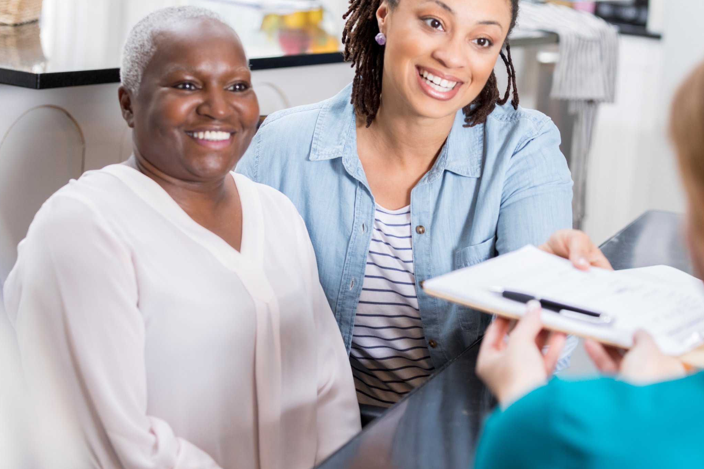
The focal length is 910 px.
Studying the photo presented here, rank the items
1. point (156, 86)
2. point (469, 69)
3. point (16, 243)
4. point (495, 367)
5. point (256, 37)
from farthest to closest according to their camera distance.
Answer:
1. point (256, 37)
2. point (16, 243)
3. point (469, 69)
4. point (156, 86)
5. point (495, 367)

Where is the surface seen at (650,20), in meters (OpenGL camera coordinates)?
(1.31, 0.94, -3.93)

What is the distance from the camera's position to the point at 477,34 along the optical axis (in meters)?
1.47

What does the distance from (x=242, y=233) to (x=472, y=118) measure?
53 centimetres

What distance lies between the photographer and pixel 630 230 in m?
1.77

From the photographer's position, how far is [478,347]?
3.96 feet

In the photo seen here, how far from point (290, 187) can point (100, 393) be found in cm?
62

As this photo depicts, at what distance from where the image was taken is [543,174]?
1.52m

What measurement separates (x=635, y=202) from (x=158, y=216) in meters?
3.14

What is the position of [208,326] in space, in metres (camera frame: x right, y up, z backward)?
(-0.18, -0.12, -1.14)

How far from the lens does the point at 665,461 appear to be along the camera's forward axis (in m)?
0.53

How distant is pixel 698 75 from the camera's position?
0.55m

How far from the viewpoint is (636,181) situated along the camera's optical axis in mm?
3944

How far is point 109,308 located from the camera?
3.47ft

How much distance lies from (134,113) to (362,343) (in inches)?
22.4

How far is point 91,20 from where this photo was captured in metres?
2.68

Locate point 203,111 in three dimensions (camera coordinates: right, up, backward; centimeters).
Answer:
(-19, 16, -118)

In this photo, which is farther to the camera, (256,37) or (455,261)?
(256,37)

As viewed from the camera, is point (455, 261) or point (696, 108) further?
point (455, 261)

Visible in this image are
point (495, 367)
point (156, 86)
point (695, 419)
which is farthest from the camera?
point (156, 86)

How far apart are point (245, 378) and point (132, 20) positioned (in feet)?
6.04

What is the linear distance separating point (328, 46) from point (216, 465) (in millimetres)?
1787
